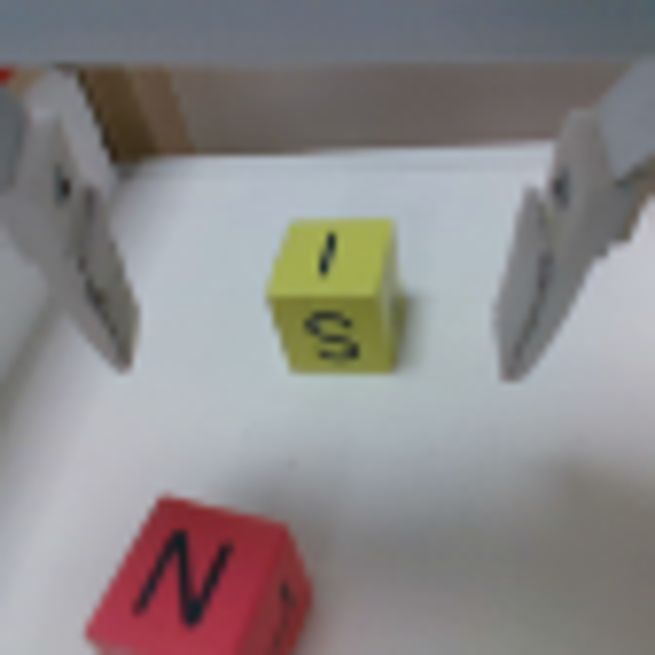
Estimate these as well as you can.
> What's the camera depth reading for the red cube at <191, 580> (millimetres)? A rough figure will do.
181 mm
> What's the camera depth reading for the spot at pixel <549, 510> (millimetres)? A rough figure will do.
217 mm
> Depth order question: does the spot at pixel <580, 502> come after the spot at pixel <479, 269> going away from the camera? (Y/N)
N
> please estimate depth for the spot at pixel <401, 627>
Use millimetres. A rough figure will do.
201 mm
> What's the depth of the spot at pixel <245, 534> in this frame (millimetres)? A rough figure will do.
186 mm
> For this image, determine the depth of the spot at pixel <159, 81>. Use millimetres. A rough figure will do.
370 mm
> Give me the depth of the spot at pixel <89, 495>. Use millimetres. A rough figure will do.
244 mm
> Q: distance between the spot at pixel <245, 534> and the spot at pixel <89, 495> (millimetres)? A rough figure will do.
78 mm
